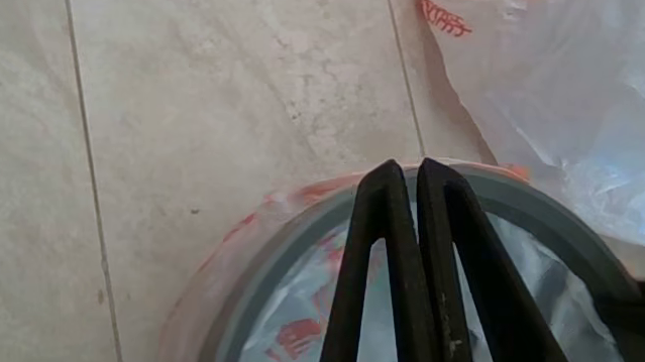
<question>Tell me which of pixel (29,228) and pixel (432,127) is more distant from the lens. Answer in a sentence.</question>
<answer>Of pixel (29,228) and pixel (432,127), the one with the larger depth is pixel (432,127).</answer>
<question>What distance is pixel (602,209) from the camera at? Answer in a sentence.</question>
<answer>The distance from the camera to pixel (602,209) is 628 millimetres.</answer>
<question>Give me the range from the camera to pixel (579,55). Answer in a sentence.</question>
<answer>The depth of pixel (579,55) is 483 millimetres.</answer>
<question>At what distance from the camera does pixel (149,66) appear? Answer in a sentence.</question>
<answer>Judging by eye, pixel (149,66) is 598 millimetres from the camera.</answer>
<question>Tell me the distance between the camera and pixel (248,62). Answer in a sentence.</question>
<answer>The depth of pixel (248,62) is 631 millimetres.</answer>
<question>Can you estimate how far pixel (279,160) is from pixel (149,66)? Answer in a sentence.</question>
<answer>The actual distance between pixel (149,66) and pixel (279,160) is close to 142 millimetres.</answer>
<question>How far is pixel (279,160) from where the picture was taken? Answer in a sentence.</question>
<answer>The camera sees pixel (279,160) at a depth of 604 millimetres.</answer>
